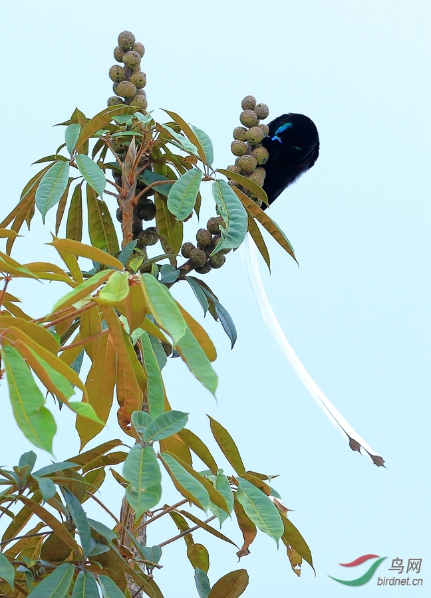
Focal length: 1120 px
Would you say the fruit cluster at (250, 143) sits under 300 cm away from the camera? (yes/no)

Yes

